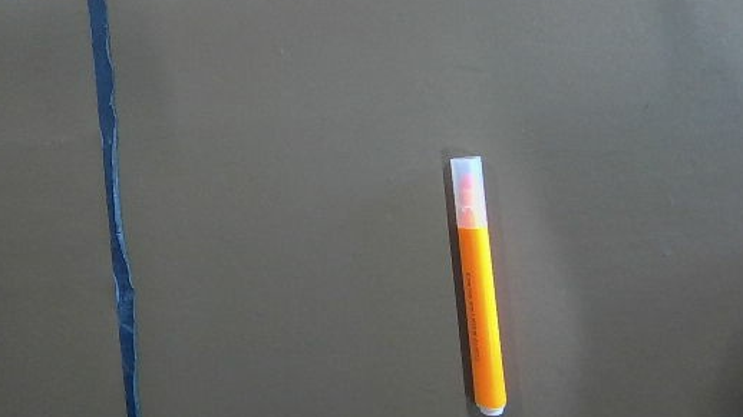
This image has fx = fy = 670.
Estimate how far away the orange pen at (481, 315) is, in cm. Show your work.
Physical size ≈ 13.4 cm
Endpoints: (465, 158), (492, 415)
Size in pixels = √((492 − 465)² + (415 − 158)²) = 258 px
Distance = focal length × physical size ÷ size in pixels = 670 × 13.4 ÷ 258 = 34.8 cm
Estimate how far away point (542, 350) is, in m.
0.35
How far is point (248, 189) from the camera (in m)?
0.35
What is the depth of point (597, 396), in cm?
35.4
